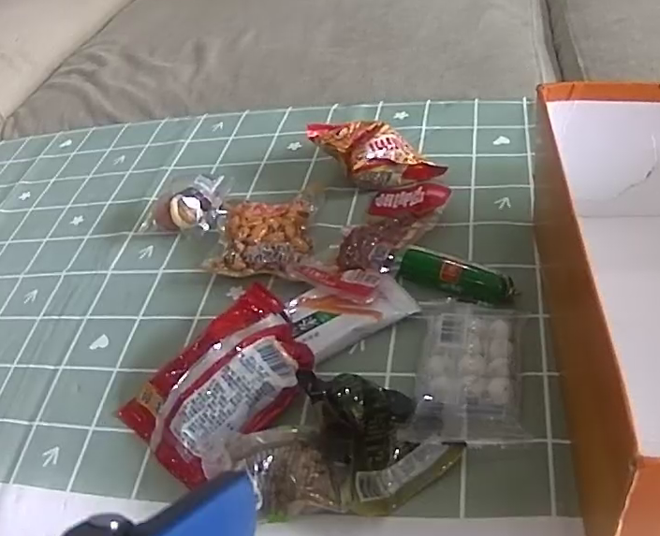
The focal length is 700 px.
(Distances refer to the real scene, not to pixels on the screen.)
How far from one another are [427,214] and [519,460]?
21.5 cm

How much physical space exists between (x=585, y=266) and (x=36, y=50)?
96.4 centimetres

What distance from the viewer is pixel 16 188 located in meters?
0.693

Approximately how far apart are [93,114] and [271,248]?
0.438 meters

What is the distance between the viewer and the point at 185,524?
10.7 centimetres

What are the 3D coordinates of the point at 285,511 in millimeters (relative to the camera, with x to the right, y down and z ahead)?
(-26, 124, 348)

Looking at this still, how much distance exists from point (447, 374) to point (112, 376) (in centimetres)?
22.6

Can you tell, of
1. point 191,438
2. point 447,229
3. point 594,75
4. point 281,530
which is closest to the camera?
point 281,530

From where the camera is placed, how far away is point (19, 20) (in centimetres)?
101.5

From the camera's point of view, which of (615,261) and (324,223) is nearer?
(615,261)

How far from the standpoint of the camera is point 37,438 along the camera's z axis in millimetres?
428

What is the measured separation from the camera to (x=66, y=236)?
23.69 inches

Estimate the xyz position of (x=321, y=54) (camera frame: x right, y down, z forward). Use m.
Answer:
(-0.017, -0.249, 0.799)

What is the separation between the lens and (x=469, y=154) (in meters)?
0.594

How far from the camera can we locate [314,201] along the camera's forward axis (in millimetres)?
552

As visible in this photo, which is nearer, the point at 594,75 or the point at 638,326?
the point at 638,326

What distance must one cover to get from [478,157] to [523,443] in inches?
11.64

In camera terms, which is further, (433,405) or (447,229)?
(447,229)

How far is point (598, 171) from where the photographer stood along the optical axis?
1.551ft

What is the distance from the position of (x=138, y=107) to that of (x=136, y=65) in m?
0.097

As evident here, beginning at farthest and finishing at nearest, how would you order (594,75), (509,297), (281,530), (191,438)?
(594,75)
(509,297)
(191,438)
(281,530)

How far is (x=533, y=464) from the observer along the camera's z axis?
35.3 cm

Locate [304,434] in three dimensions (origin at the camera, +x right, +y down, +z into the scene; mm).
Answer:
(-15, 86, 360)
